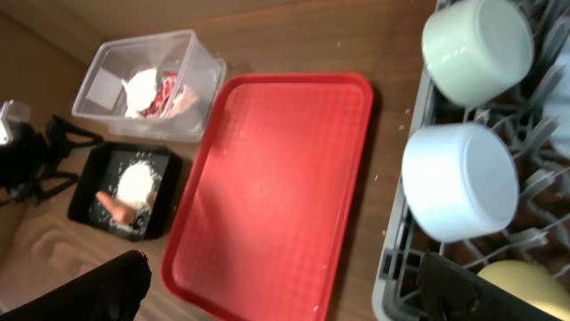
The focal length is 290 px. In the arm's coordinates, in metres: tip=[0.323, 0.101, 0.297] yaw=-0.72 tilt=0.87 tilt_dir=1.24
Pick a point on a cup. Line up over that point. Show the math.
Cup: at (477, 45)
Where the gripper would land: (383, 267)
Gap right in the image: about 0.122 m
Gap up in the image: about 0.201 m
Image right, in the arm's axes = (cos(yaw), sin(yaw)) = (cos(-0.72), sin(-0.72)) = (0.752, -0.659)
Image up, in the arm's axes = (-sin(yaw), cos(yaw)) = (0.659, 0.752)
Move = gap right * image right + gap up * image up = 0.122 * (0.752, -0.659) + 0.201 * (0.659, 0.752) = (0.224, 0.071) m
Target = tip + move = (0.323, 0.101) + (0.224, 0.071) = (0.547, 0.172) m
Distance to move = sqrt(0.224^2 + 0.071^2) = 0.235 m
Lined up before moving (within 0.02 m)? 0.235 >= 0.02, so no
